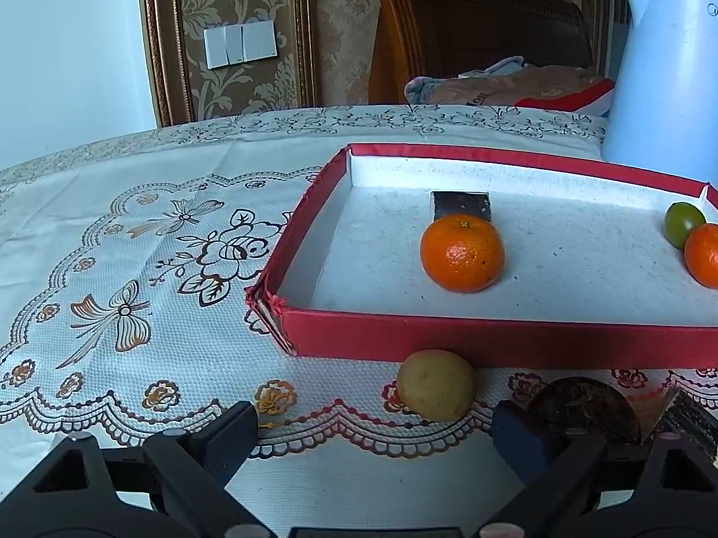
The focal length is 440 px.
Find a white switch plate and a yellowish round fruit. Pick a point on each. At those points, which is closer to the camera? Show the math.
White switch plate: at (236, 44), depth ≈ 77.3 cm
Yellowish round fruit: at (436, 384), depth ≈ 15.2 cm
Depths: 15.2 < 77.3
Answer: yellowish round fruit
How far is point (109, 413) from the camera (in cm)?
16.0
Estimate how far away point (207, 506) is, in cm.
6.6
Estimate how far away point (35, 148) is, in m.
0.630
